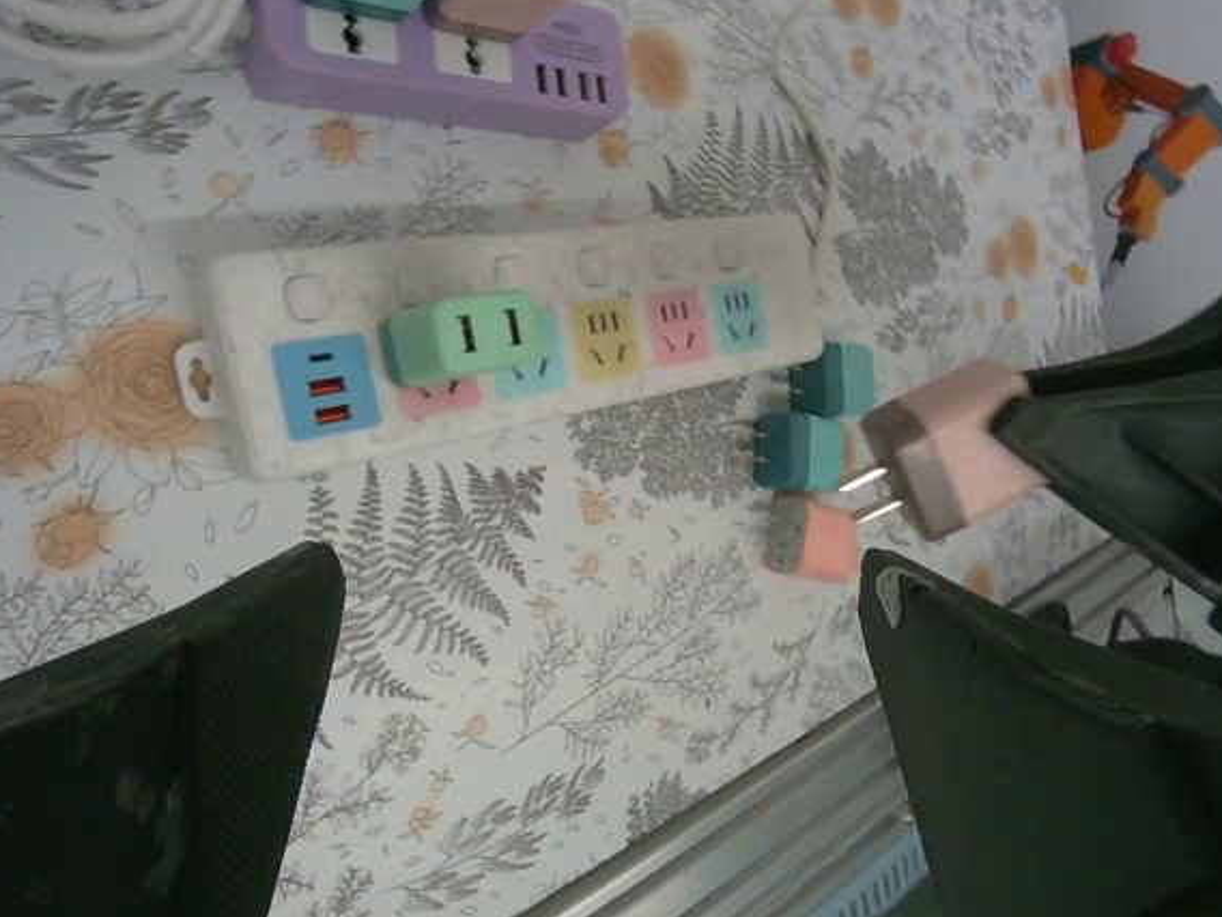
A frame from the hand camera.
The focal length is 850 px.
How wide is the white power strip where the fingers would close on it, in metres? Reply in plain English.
I'd say 0.077 meters.
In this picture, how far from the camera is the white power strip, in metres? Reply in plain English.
Approximately 0.387 meters.
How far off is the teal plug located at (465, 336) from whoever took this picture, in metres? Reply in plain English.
Depth: 0.278 meters.
